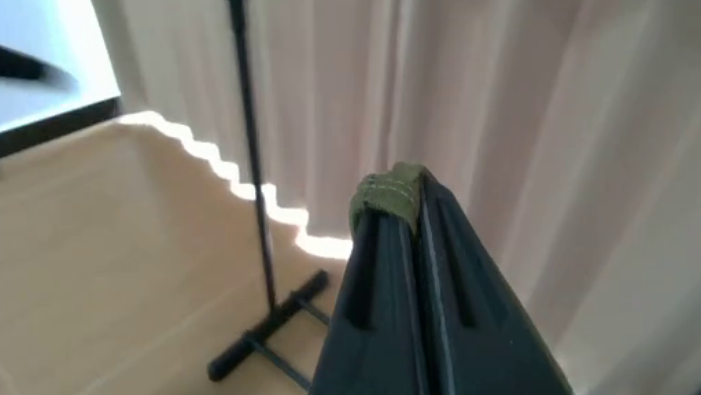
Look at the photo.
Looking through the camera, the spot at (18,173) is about 146 centimetres away.
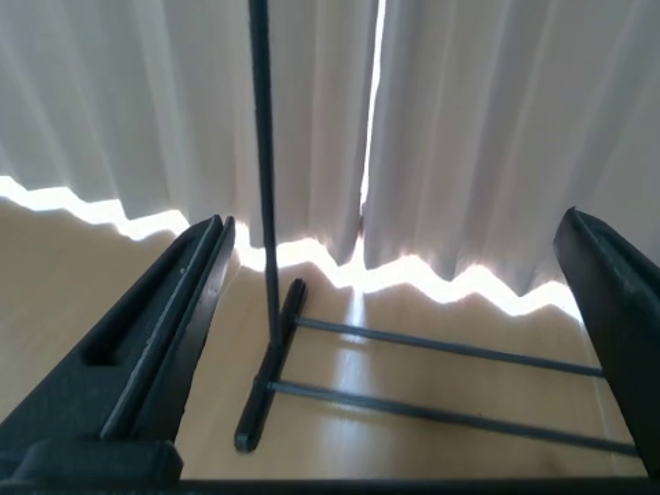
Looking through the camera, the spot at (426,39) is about 74 centimetres away.
